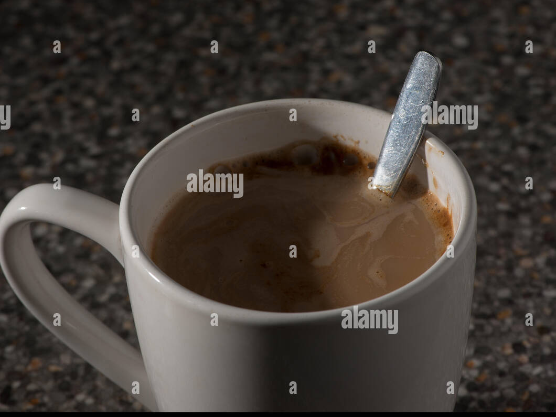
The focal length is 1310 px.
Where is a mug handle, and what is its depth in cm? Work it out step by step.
Pixel: (53, 293)
Edges: (26, 188), (151, 408)
Apparent size = sqrt((151 - 26)^2 + (408 - 188)^2) = 253 px
True size ≈ 6.6 cm
Depth = focal length * true size / apparent size = 1310 * 6.6 / 253 = 34.2 cm
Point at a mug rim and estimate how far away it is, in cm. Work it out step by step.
Pixel: (304, 316)
Edges: (119, 224), (473, 232)
Apparent size = sqrt((473 - 119)^2 + (232 - 224)^2) = 354 px
True size ≈ 7.9 cm
Depth = focal length * true size / apparent size = 1310 * 7.9 / 354 = 29.2 cm
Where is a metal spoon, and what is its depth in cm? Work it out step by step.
Pixel: (407, 122)
Edges: (383, 191), (430, 54)
Apparent size = sqrt((430 - 383)^2 + (191 - 54)^2) = 145 px
True size ≈ 3.6 cm
Depth = focal length * true size / apparent size = 1310 * 3.6 / 145 = 32.5 cm
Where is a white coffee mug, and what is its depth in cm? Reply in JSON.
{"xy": [249, 334], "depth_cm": 28.7}
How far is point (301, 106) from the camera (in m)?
0.335
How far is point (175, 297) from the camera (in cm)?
29.1
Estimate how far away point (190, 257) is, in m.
0.329
